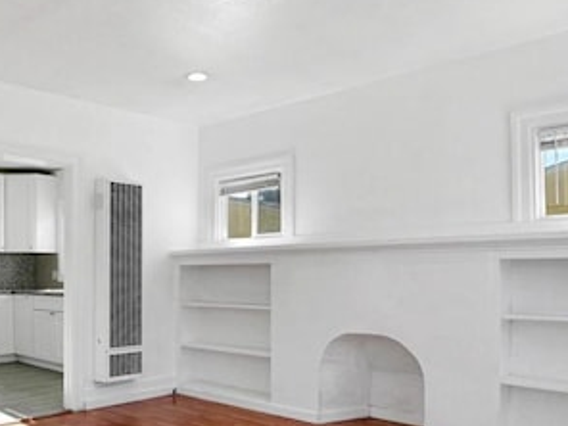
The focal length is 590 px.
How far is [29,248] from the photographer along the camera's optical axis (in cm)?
678

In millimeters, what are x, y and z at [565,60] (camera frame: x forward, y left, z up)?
(4009, -1631, 894)

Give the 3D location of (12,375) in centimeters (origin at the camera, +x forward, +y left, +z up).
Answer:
(593, 297, -178)

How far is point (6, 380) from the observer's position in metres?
5.60

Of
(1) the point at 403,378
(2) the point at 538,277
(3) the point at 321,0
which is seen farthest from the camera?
(1) the point at 403,378

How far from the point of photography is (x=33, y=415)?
4.35 meters

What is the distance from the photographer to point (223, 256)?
16.7 ft

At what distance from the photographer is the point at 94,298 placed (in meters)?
4.78

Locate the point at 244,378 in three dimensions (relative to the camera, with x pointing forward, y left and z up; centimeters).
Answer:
(534, 37, -153)

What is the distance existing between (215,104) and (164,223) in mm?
1195

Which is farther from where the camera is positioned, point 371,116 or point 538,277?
point 371,116

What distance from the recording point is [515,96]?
4173 millimetres

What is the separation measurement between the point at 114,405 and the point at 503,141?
11.8 feet

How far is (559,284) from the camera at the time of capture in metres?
3.92

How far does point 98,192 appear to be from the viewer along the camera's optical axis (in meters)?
4.85

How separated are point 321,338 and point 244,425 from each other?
2.91 feet

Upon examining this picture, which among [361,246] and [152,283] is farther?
[152,283]

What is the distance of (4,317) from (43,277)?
88cm

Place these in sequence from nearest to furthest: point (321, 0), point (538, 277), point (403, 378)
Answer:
point (321, 0) → point (538, 277) → point (403, 378)

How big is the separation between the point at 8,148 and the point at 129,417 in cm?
232

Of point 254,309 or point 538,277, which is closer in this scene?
point 538,277

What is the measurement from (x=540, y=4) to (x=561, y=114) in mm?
702

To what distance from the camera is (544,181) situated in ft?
13.4
